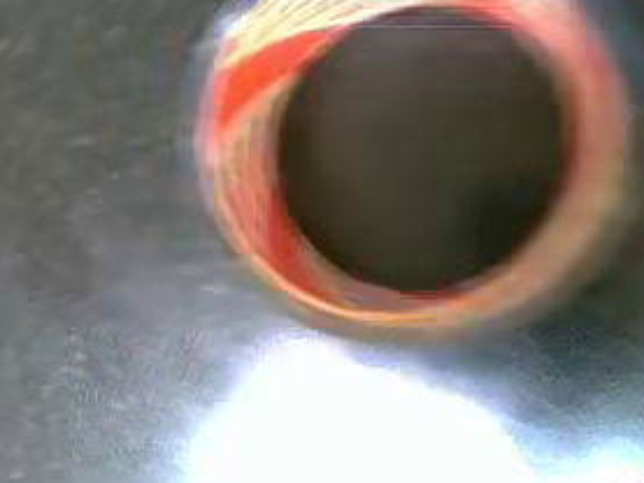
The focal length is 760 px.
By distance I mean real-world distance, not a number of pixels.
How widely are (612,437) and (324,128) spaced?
11.9 cm

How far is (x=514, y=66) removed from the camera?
22.2 cm

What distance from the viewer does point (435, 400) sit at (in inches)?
8.98

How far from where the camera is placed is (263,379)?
0.241 m

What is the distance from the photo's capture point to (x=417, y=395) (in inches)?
9.04

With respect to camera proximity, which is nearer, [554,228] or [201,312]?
[554,228]

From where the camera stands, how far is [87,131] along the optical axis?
25.5 cm

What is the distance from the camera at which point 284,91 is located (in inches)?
9.16

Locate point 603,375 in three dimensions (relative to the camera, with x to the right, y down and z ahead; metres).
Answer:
(0.075, 0.037, 0.218)

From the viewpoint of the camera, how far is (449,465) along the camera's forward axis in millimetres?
227

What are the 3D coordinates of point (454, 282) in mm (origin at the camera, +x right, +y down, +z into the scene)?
(37, 12, 226)

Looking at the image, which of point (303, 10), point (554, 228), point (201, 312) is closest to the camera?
point (554, 228)

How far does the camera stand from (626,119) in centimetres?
21.6

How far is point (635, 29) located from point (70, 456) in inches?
8.61

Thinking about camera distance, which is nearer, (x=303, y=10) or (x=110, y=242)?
(x=303, y=10)

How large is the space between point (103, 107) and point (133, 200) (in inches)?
1.30
